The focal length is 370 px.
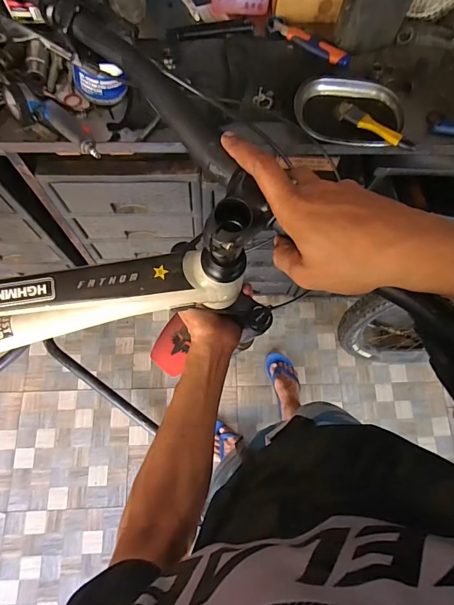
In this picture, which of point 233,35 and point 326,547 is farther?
point 233,35

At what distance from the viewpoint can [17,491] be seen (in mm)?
1259

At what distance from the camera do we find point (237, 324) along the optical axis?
20.05 inches

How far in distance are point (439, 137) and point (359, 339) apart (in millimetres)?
659

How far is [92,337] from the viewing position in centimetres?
143.7

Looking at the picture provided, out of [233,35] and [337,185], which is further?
[233,35]

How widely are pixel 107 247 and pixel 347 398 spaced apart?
3.339 ft

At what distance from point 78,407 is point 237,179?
50.67 inches

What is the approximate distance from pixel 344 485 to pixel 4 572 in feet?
4.52

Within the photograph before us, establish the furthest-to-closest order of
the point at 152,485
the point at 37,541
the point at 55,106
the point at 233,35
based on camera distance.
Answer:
the point at 37,541 → the point at 233,35 → the point at 55,106 → the point at 152,485

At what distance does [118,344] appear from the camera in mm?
1435

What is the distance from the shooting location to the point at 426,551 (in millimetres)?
213

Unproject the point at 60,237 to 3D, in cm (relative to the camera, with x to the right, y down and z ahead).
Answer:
(-48.1, -18.8, 107.6)

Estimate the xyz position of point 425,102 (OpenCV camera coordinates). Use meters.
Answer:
(0.404, -0.407, 0.759)

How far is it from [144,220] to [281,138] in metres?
0.43

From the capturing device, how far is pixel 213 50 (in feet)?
2.53

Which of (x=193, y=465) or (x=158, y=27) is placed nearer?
(x=193, y=465)

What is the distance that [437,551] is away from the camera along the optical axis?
21.0cm

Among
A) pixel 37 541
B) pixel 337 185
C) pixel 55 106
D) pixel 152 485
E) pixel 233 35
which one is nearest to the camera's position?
pixel 337 185

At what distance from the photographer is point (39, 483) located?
1.27 metres

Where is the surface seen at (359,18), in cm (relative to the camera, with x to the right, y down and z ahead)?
(25.2, -54.0, 70.7)

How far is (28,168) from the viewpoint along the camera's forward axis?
76.8 centimetres

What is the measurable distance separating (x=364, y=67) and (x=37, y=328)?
2.565 feet
